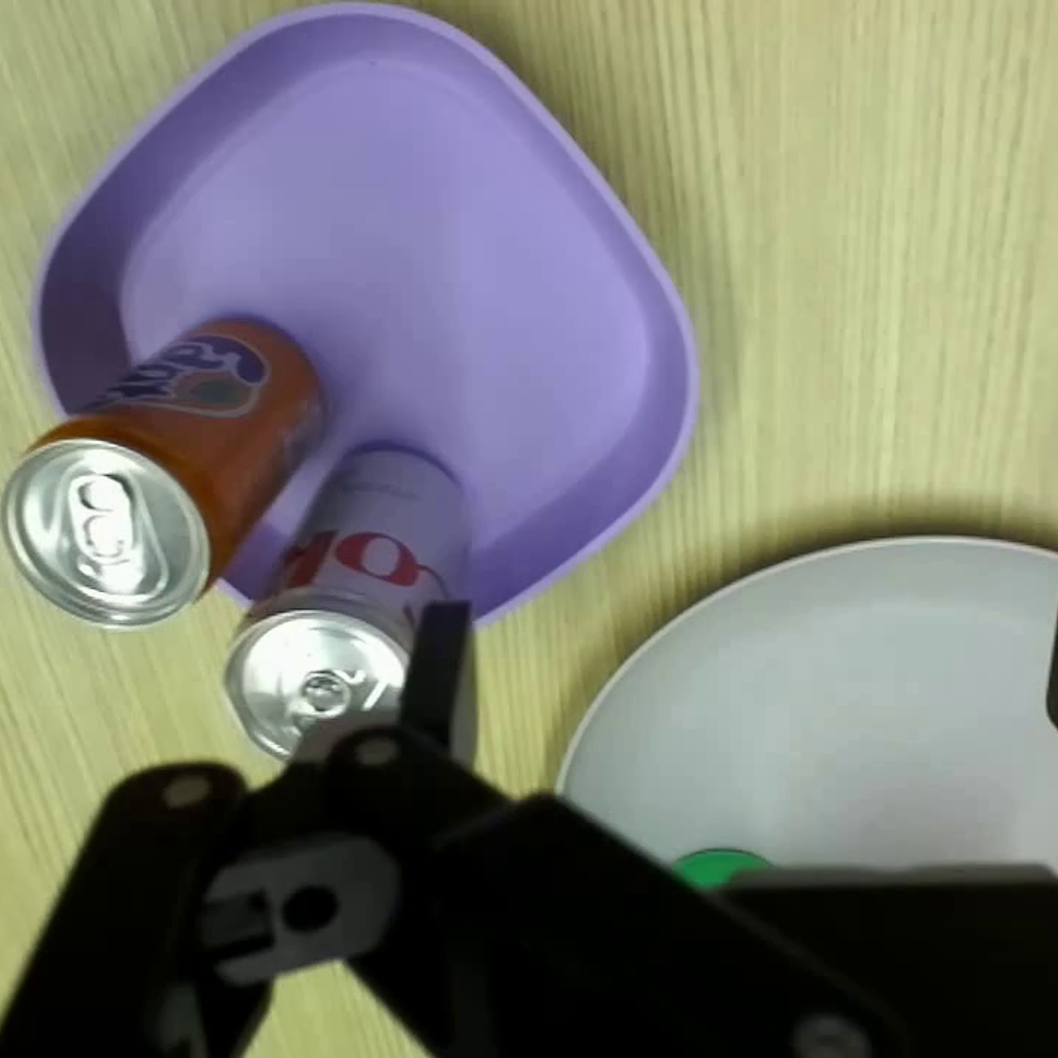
To push the Fanta can near <146, 487> toward the silver Coke can near <373, 560>, should I put my hand on the right or left side of the Fanta can near <146, 487>, as seen from the camera? left
Suppose the picture is mirrored left-to-right. Is the Fanta can near <146, 487> then to the left or right of the silver Coke can near <373, 560>? right
Suppose a half-photo thumbnail must include the part of the purple tray near <354, 196>. Which half, right or left, should it show? left
